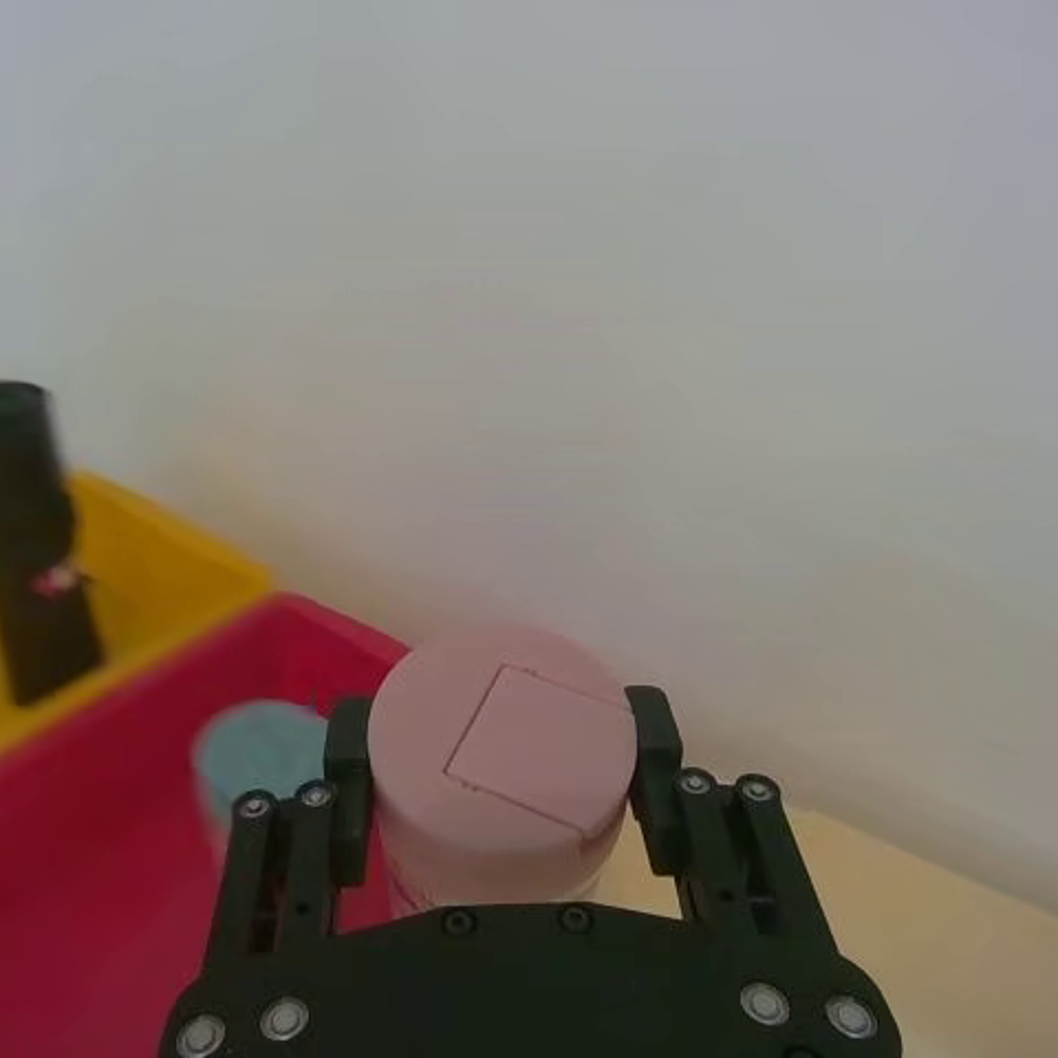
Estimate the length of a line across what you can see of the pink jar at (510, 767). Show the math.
True size: about 4.6 cm
Endpoints: (371, 767), (633, 767)
Size in pixels = 633 - 371 = 262 px
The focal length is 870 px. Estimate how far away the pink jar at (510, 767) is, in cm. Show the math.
Distance from the camera = focal length * true size / size in pixels = 870 * 4.6 / 262 = 15.3 cm
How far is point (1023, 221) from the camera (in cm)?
25.6
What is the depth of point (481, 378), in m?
0.394
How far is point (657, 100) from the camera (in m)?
0.303
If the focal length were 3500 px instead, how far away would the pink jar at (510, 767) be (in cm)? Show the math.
Distance from the camera = focal length * true size / size in pixels = 3500 * 4.6 / 262 = 61.5 cm
